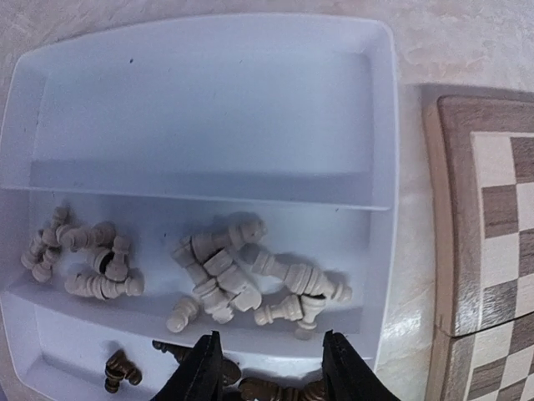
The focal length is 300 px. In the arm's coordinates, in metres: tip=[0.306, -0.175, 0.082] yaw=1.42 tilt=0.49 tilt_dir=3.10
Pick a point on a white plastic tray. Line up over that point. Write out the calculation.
White plastic tray: at (173, 129)
Where the gripper would land: (278, 291)
Error right in the image ~ -0.065 m
Error up in the image ~ 0.099 m
Image right, in the arm's axes = (cos(yaw), sin(yaw)) = (cos(1.42), sin(1.42)) = (0.150, 0.989)
Image up, in the arm's axes = (-sin(yaw), cos(yaw)) = (-0.989, 0.150)
Move = error right * image right + error up * image up = -0.065 * (0.150, 0.989) + 0.099 * (-0.989, 0.150) = (-0.108, -0.049) m
New position = tip + move = (0.306, -0.175) + (-0.108, -0.049) = (0.198, -0.224) m
Length of the move = sqrt((-0.108)**2 + (-0.049)**2) = 0.119 m
Lined up before moving (within 0.02 m)? 0.119 >= 0.02, so no
